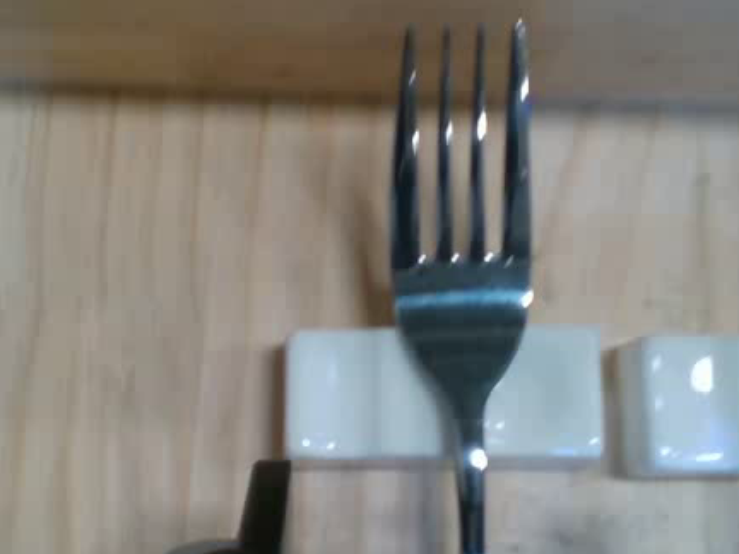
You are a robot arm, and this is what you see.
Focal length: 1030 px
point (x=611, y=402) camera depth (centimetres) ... 25
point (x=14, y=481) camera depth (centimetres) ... 25
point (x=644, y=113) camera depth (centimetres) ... 28
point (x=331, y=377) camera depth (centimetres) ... 24
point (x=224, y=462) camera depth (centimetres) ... 25
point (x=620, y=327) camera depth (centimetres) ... 26
